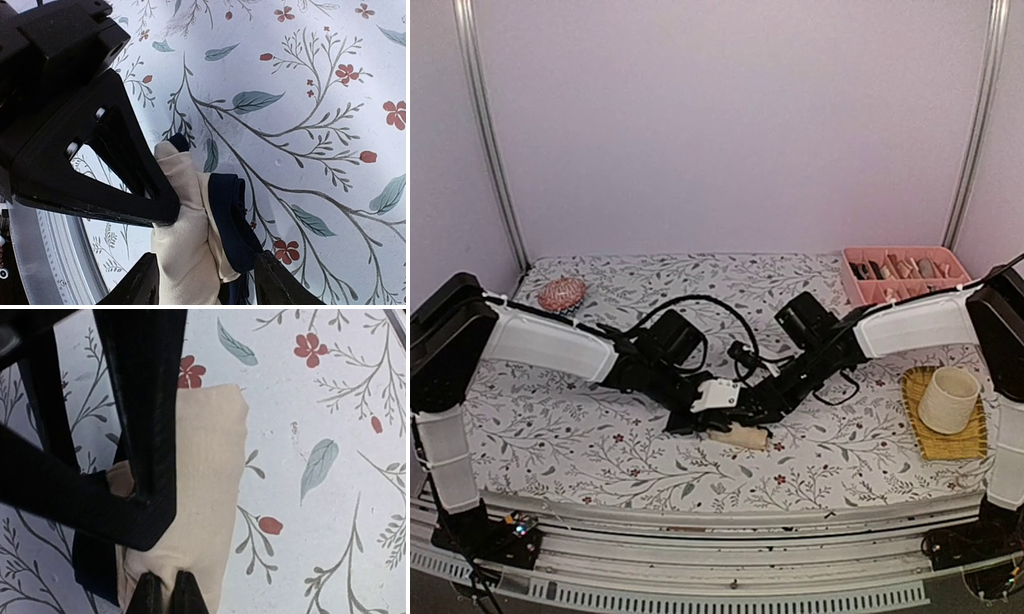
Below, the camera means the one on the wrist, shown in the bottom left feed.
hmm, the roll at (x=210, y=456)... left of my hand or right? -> right
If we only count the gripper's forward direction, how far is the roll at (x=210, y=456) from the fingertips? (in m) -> 0.020
